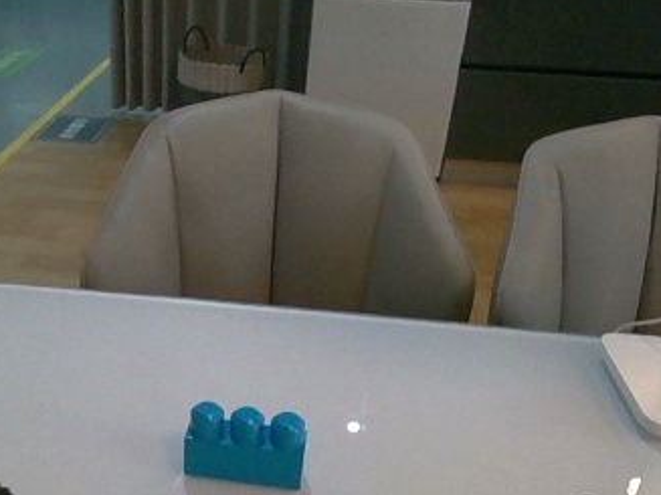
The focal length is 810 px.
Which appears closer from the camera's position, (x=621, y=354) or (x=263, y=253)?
(x=621, y=354)

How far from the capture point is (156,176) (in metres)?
0.98

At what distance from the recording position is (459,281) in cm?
98.4

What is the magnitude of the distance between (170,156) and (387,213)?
0.889ft

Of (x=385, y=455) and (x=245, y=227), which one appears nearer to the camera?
(x=385, y=455)

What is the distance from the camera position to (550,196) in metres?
1.03

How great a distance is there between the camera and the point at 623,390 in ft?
2.69

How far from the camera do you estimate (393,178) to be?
3.272 ft

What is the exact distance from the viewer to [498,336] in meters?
0.91

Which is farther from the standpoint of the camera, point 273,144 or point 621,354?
point 273,144

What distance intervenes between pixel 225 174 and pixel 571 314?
18.15 inches

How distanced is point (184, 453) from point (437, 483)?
21.0 centimetres

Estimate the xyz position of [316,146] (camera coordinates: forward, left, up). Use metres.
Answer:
(0.994, 0.019, 0.119)

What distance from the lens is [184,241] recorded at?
101.4 cm

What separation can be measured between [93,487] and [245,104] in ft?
1.74

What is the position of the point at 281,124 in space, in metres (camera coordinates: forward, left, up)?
(0.996, 0.060, 0.147)

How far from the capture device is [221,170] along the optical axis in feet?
3.26
